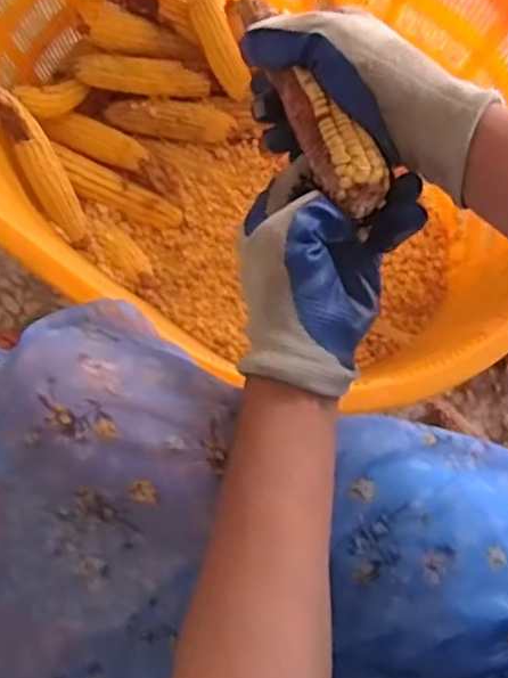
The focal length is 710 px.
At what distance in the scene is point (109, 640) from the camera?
1.351ft

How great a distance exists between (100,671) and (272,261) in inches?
10.42

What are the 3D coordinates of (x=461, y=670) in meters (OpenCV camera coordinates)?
(0.113, 0.181, 0.389)

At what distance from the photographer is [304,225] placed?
0.365 meters

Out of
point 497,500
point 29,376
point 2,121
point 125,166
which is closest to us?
point 29,376

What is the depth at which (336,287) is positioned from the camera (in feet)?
1.225

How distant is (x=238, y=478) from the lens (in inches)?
14.11

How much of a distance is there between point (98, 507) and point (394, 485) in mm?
164

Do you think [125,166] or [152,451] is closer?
[152,451]

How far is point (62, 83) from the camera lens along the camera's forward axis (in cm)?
82.3

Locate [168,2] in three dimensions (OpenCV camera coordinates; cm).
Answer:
(-10.6, -41.3, 86.7)

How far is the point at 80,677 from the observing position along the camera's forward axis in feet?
1.417

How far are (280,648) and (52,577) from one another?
0.476 ft

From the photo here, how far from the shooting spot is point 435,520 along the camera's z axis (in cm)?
39.5

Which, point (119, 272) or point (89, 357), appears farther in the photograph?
point (119, 272)

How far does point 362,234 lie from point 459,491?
0.523ft

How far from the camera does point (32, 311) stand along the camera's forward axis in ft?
3.007

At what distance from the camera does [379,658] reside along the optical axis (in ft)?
1.338

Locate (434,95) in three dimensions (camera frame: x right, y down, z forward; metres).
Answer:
(0.093, -0.126, 0.365)

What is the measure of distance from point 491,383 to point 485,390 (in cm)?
1.1

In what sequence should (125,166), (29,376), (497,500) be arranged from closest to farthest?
(29,376) < (497,500) < (125,166)

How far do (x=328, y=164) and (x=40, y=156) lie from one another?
1.611 feet
